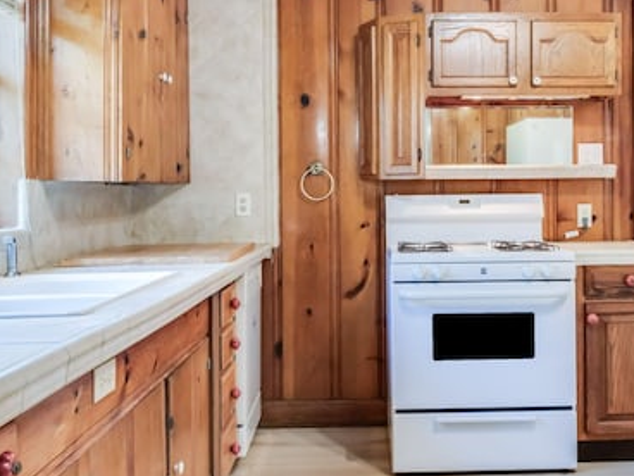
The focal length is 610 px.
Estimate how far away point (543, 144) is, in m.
2.939
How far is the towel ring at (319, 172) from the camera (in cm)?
296.5
